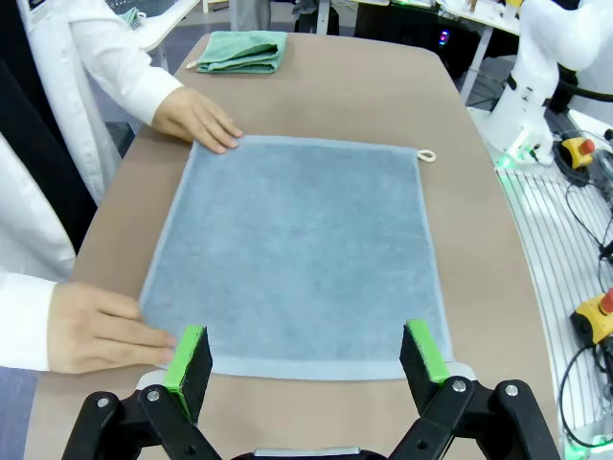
The width of the pale blue-grey towel at x=297, y=249 is 34 centimetres.
Checking the pale blue-grey towel at x=297, y=249 against the mint green towel at x=239, y=50, the one with less depth is the pale blue-grey towel.
Measured point to point, the mint green towel at x=239, y=50 and the pale blue-grey towel at x=297, y=249 are 50 centimetres apart.
